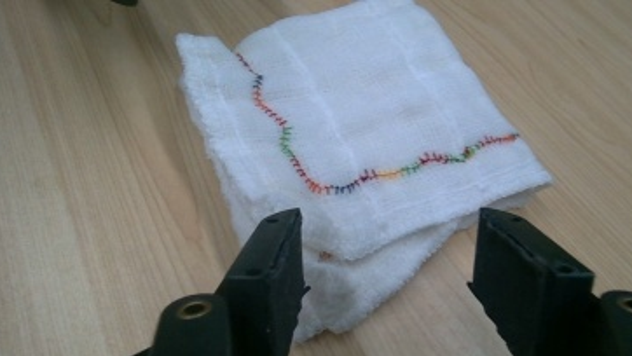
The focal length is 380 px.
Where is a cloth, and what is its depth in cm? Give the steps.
Position in the image: (355, 138)
Endpoints: (255, 31), (425, 261)
Apparent size = sqrt((425 - 255)**2 + (261 - 31)**2) = 286 px
Real size ~ 13.2 cm
Depth = focal length * real size / apparent size = 380 * 13.2 / 286 = 17.5 cm
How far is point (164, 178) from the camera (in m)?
0.164
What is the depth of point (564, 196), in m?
0.200
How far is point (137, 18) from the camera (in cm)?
21.1
